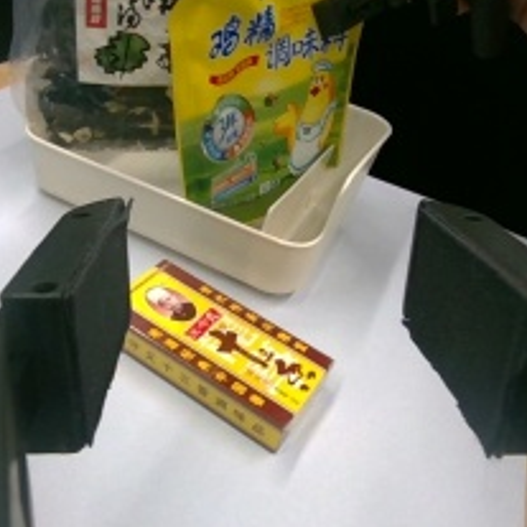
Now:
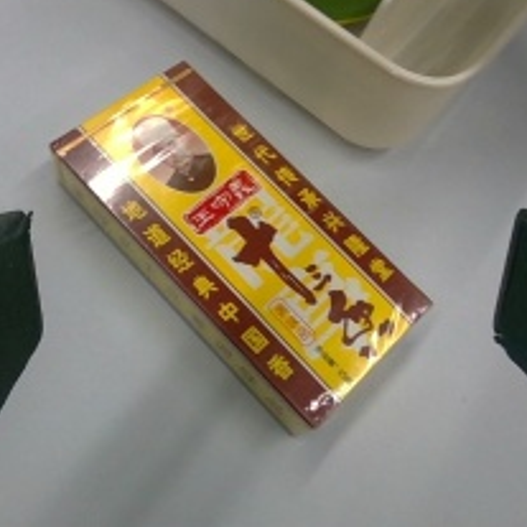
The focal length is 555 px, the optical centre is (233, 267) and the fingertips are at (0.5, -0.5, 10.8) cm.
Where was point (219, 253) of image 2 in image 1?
[208, 348]
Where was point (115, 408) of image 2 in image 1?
[160, 452]
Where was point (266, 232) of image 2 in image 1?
[231, 336]
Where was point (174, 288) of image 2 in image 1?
[185, 372]
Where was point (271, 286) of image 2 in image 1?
[241, 361]
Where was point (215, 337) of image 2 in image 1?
[214, 396]
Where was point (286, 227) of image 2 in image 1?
[242, 332]
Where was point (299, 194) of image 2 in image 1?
[245, 316]
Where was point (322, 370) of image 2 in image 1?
[280, 399]
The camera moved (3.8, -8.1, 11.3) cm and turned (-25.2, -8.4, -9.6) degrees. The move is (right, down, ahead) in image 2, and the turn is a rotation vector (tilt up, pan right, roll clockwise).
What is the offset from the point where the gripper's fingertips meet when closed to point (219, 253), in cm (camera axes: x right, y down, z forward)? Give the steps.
Match in image 1: (208, 348)
Lens distortion: small
With the camera's turn undone = (208, 348) rotated by (25.2, 8.4, 9.6) degrees = (299, 101)
Disparity in y = 101 − 253 = -152 px
Pixels from centre = 101 − 267 = -166 px
Depth = (focal length × move down − pixels from centre × move ahead) ÷ disparity = (555 × (-8.1) − (-166) × 11.3) ÷ (-152) = (-4495.5 − (-1875.8)) ÷ (-152) = -2619.7 ÷ (-152) = 17.2 cm
Right of the camera = (x − centre x) × depth ÷ focal length = (219 − 233) × 17.2 ÷ 555 = -0.4 cm
Down from the camera = (y − centre y) × depth ÷ focal length = (253 − 267) × 17.2 ÷ 555 = -0.4 cm
From the fingertips = (right, down, depth) − fingertips = (-0.4, -0.4, 17.2) − (0.5, -0.5, 10.8) = (-0.9, 0.1, 6.4) cm
Between the fingers? no
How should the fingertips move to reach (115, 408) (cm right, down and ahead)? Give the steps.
Match in image 1: (160, 452)
Lens distortion: small
With the camera's turn undone = (160, 452) rotated by (25.2, 8.4, 9.6) degrees = (236, 194)
Disparity in y = 194 − 408 = -214 px
Pixels from centre = 194 − 267 = -73 px
Depth = (focal length × move down − pixels from centre × move ahead) ÷ disparity = (555 × (-8.1) − (-73) × 11.3) ÷ (-214) = (-4495.5 − (-824.9)) ÷ (-214) = -3670.6 ÷ (-214) = 17.2 cm
Right of the camera = (x − centre x) × depth ÷ focal length = (115 − 233) × 17.2 ÷ 555 = -3.7 cm
Down from the camera = (y − centre y) × depth ÷ focal length = (408 − 267) × 17.2 ÷ 555 = 4.4 cm
From the fingertips = (right, down, depth) − fingertips = (-3.7, 4.4, 17.2) − (0.5, -0.5, 10.8) = (-4.2, 4.9, 6.4) cm
Between the fingers? no
